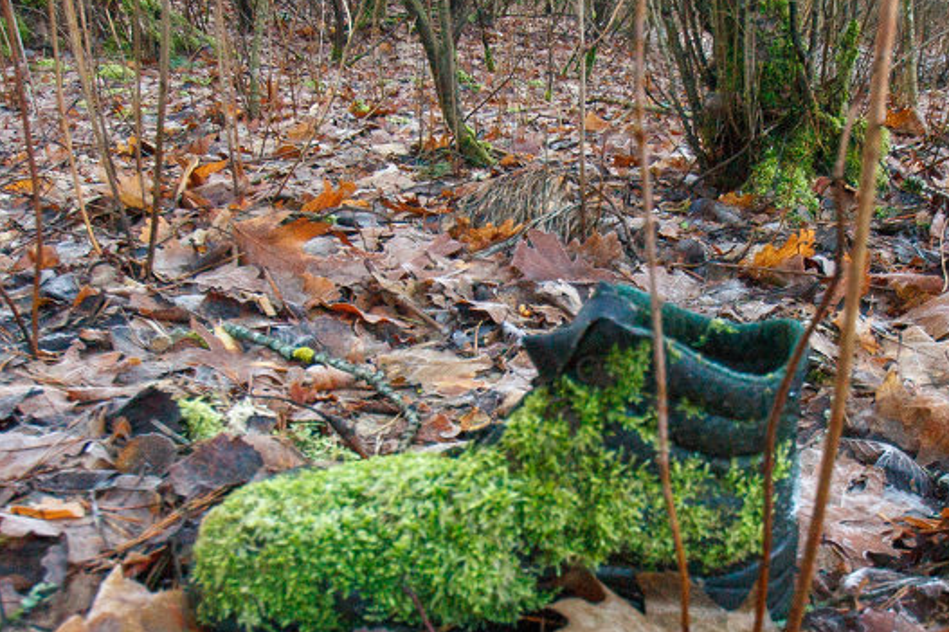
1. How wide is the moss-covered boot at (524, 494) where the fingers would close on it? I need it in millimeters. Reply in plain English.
The width of the moss-covered boot at (524, 494) is 116 millimeters.
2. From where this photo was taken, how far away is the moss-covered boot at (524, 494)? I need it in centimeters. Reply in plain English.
Seen from the camera, the moss-covered boot at (524, 494) lies at a depth of 47.1 centimeters.
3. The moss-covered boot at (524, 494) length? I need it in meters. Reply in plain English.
In the real world, the longest dimension of the moss-covered boot at (524, 494) is about 0.288 meters.
